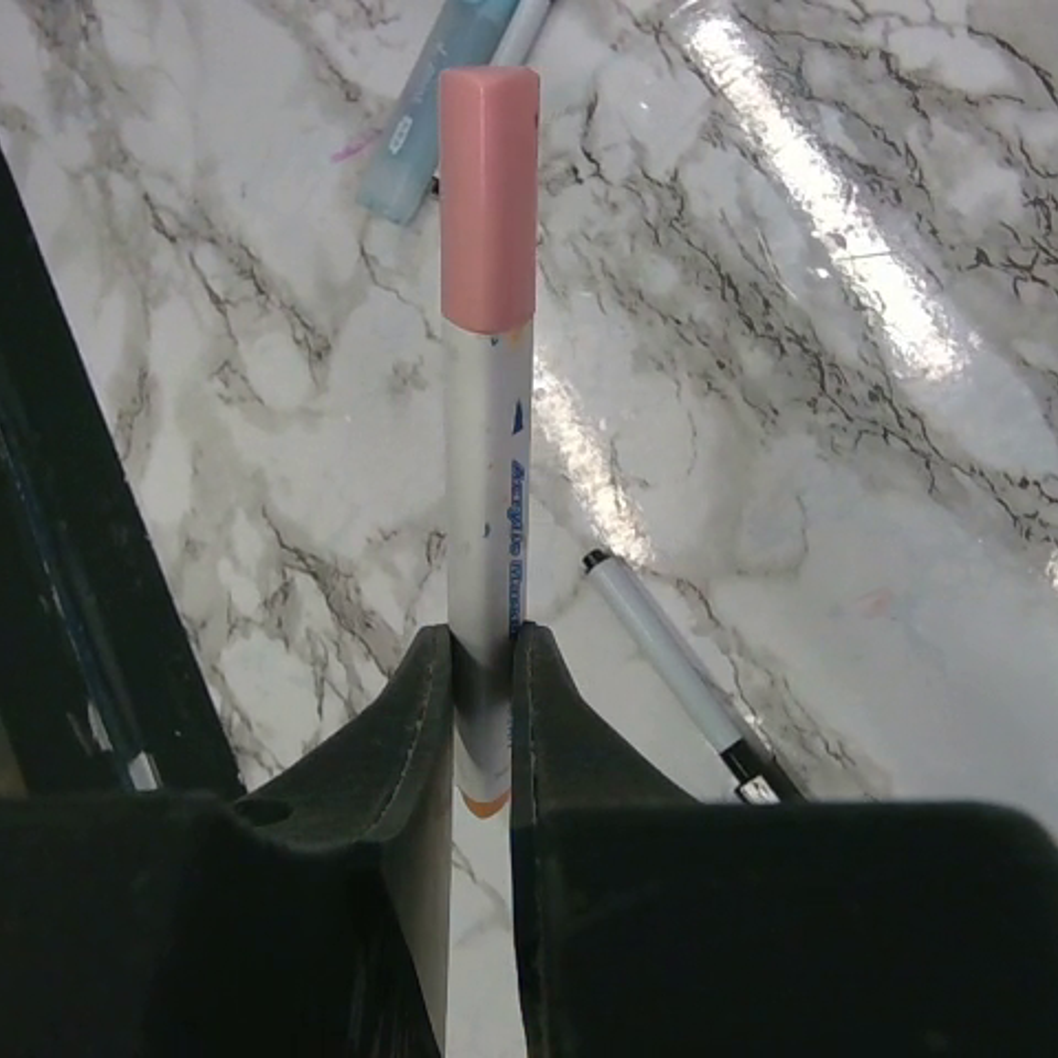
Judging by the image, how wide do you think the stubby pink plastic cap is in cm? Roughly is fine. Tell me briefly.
Roughly 1 cm.
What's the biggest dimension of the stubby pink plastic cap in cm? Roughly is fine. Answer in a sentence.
It's 3 cm long.
